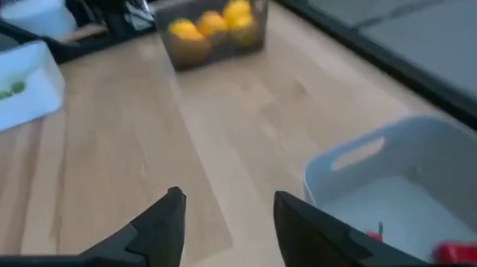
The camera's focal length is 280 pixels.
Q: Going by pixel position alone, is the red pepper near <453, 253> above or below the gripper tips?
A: Below.
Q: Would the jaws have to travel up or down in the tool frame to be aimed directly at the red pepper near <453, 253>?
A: Down.
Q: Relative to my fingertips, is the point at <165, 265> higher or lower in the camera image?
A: Lower.
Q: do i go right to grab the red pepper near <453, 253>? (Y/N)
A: Y.
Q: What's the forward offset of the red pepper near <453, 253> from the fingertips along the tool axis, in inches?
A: Around 3.2 inches.
